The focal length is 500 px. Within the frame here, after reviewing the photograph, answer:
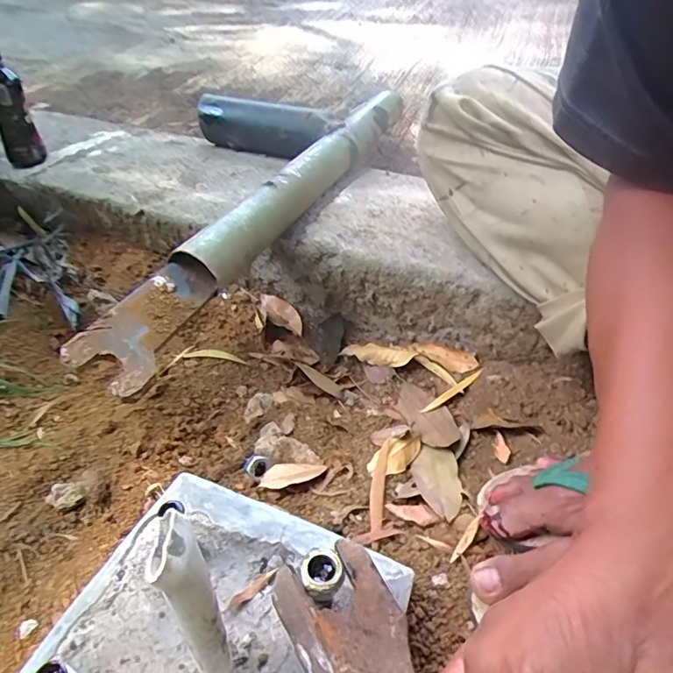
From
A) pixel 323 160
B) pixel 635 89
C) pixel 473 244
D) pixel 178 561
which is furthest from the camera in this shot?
pixel 323 160

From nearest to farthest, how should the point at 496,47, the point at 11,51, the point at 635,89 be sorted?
1. the point at 635,89
2. the point at 11,51
3. the point at 496,47

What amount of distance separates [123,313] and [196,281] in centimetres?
7.2

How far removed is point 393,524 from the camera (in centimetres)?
42.7

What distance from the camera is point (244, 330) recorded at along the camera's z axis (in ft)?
1.975

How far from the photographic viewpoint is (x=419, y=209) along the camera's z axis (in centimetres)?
64.7

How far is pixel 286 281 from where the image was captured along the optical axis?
2.005ft

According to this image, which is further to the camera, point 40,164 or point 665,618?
point 40,164

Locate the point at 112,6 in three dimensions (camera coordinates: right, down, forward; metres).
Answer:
(-0.768, -1.132, 1.718)

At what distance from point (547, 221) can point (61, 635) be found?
465 mm

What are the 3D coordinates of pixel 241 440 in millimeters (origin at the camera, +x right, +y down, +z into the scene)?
(-97, 106, 511)

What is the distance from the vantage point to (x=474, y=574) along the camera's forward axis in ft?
1.244

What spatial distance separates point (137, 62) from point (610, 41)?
139.7cm

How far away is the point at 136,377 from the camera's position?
14.75 inches

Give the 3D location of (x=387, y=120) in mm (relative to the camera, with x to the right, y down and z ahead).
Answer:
(86, -361, 836)

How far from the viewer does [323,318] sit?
622 mm

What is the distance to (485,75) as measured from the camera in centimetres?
50.0

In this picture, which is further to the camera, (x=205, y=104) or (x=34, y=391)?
(x=205, y=104)

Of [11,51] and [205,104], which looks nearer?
[205,104]

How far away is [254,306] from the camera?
2.092 ft

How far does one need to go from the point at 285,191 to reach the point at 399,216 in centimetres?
15.0

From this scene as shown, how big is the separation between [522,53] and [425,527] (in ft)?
4.814

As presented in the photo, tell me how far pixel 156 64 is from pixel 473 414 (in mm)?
1291
